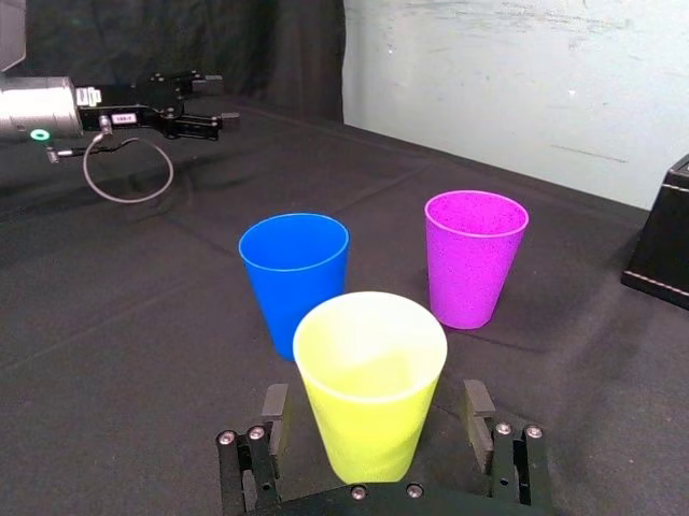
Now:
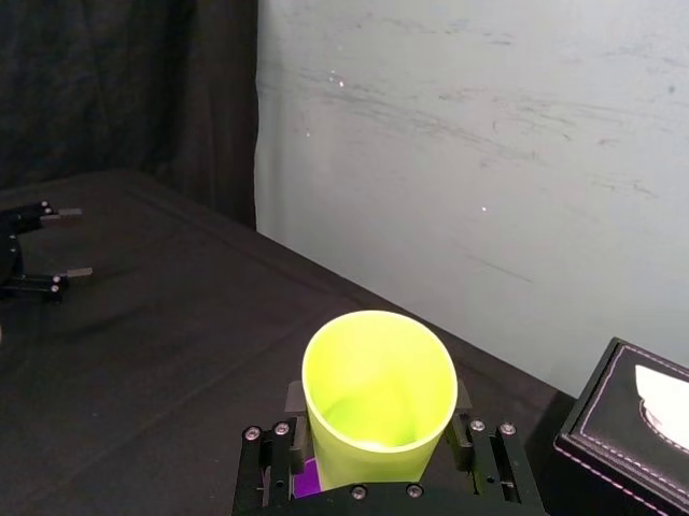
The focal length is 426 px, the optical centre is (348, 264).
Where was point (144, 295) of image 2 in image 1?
[268, 164]
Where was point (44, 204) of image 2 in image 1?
[194, 72]
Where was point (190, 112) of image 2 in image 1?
[281, 38]
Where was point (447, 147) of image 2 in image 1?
[533, 35]
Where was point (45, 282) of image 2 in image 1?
[207, 119]
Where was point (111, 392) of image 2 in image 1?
[258, 215]
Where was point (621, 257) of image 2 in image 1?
out of view
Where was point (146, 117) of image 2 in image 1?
[245, 43]
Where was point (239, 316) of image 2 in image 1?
[351, 174]
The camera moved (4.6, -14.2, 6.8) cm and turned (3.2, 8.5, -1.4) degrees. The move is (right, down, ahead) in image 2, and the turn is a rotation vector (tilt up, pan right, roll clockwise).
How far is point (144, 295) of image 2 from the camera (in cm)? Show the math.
In image 1: (268, 164)
Lens distortion: small
Without the rotation = (268, 164) rotated by (-3.2, -8.5, 1.4) degrees = (204, 183)
Shift in y = 183 - 295 = -112 px
Pixels from centre = 183 - 264 = -81 px
Depth = (focal length * move down - pixels from centre * move ahead) / shift = (426 * (-14.2) - (-81) * 6.8) / (-112) = (-6049.2 - (-550.8)) / (-112) = -5498.4 / (-112) = 49.1 cm
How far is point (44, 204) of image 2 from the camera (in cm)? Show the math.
In image 1: (194, 72)
Lens distortion: small
Without the rotation = (194, 72) rotated by (-3.2, -8.5, 1.4) degrees = (128, 84)
Shift in y = 84 - 204 = -120 px
Pixels from centre = 84 - 264 = -180 px
Depth = (focal length * move down - pixels from centre * move ahead) / shift = (426 * (-14.2) - (-180) * 6.8) / (-120) = (-6049.2 - (-1224)) / (-120) = -4825.2 / (-120) = 40.2 cm
